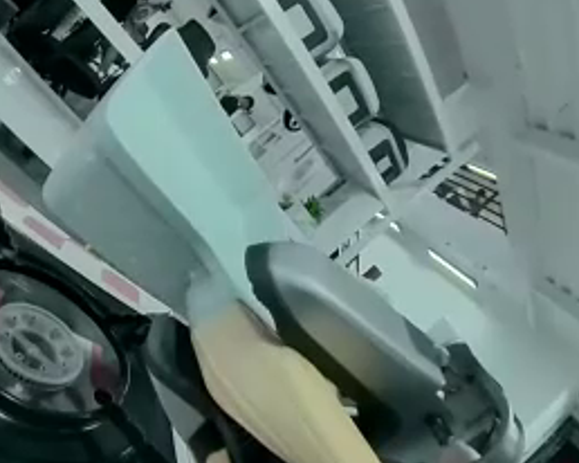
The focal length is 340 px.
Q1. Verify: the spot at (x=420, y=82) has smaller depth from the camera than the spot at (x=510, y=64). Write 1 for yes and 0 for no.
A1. 1

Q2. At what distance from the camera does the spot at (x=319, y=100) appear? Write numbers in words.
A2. Four feet.

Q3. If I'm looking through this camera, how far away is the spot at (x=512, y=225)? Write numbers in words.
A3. Nine feet.

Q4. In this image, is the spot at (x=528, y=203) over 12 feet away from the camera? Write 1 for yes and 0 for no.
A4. 0

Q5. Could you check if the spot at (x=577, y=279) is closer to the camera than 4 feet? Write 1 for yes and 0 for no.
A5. 0

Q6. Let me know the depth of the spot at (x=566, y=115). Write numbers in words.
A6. Six feet.

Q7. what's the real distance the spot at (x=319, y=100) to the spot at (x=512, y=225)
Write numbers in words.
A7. Eight feet.

